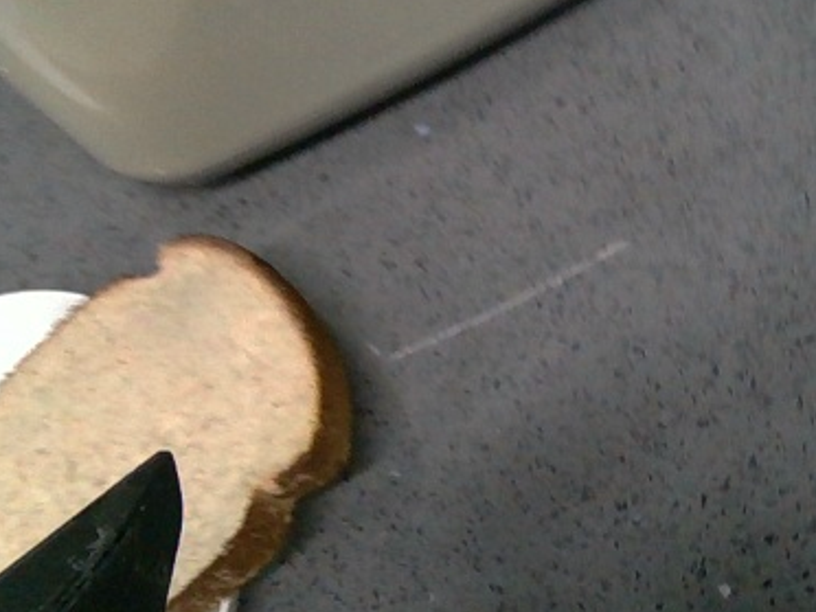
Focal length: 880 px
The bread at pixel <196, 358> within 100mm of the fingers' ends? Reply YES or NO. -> NO
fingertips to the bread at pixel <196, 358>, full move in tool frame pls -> left: 81mm, down: 76mm, forward: 131mm
